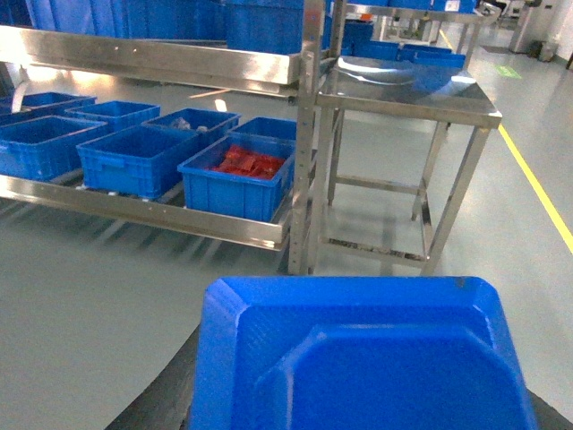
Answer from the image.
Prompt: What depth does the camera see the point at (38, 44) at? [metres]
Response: The camera is 1.072 m from the point at (38, 44).

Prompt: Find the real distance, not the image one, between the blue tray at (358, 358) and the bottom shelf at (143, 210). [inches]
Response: It comes to 55.6 in.

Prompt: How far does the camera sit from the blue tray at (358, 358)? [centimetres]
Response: About 5.9 cm.

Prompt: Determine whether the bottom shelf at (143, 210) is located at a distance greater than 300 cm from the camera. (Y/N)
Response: N

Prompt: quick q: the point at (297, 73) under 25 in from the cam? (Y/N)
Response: N

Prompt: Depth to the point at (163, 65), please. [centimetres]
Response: The camera is 102.1 cm from the point at (163, 65).

